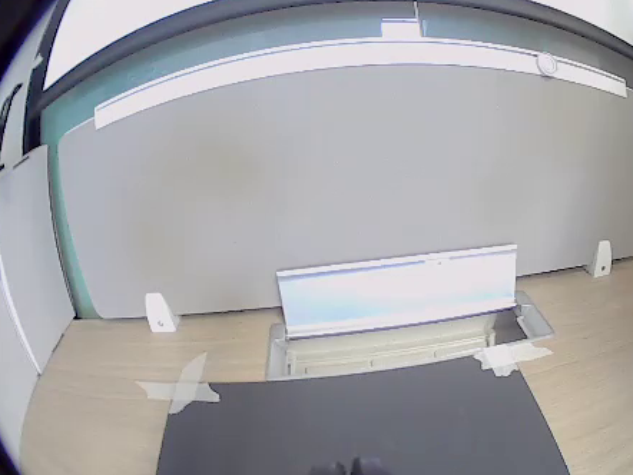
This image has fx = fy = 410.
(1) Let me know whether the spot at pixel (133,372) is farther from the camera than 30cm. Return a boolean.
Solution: true
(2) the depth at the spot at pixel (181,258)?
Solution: It's roughly 50.8cm from the lens.
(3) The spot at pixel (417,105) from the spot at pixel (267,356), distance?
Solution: They're about 34.2cm apart.
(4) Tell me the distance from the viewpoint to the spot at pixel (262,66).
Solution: It's 41.0cm away.
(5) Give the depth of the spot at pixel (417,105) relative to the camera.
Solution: Approximately 42.6cm.
